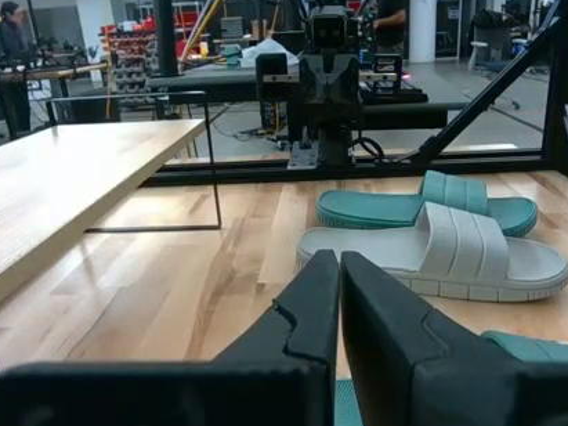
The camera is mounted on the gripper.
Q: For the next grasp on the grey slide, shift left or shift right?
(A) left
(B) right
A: B
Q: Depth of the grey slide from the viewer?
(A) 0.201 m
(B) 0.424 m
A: B
